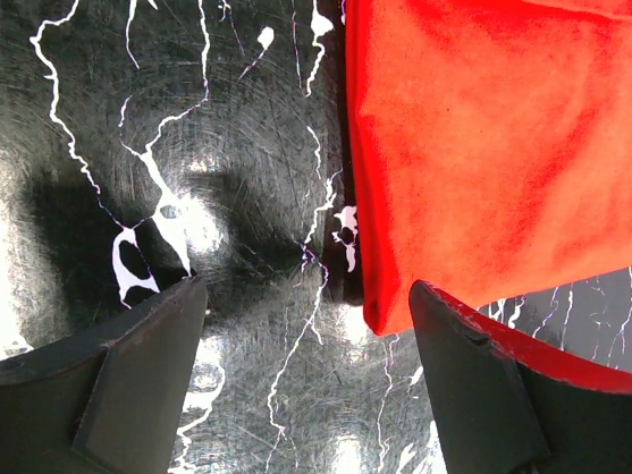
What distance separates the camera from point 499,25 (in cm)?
17.3

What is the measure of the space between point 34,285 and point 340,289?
0.348 feet

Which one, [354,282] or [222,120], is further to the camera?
[354,282]

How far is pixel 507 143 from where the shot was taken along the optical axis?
0.185 metres

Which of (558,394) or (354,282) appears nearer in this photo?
(558,394)

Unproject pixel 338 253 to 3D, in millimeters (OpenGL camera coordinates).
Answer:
(9, -6, -174)

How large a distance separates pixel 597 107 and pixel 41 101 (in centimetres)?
22.1

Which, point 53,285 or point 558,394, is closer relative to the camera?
point 558,394

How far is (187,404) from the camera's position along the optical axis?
6.27 inches

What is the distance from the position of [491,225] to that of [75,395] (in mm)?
163

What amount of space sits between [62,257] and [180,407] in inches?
2.27

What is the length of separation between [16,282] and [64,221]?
0.89 inches

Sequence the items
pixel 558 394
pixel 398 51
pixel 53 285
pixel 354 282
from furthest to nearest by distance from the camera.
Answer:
pixel 354 282 → pixel 398 51 → pixel 53 285 → pixel 558 394

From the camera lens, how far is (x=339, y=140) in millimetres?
165

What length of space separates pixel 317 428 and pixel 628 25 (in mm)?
228

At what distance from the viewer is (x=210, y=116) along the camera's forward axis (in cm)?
14.4

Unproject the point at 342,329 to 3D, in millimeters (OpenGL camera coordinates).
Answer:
(11, -38, -182)

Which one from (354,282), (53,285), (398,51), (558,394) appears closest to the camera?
(558,394)

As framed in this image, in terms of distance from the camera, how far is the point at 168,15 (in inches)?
5.24

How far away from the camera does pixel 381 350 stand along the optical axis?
193 millimetres

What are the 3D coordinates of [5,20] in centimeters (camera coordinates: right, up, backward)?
(-8.3, 5.8, -11.7)

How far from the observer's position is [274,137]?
154 mm

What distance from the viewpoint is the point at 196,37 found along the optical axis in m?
0.138
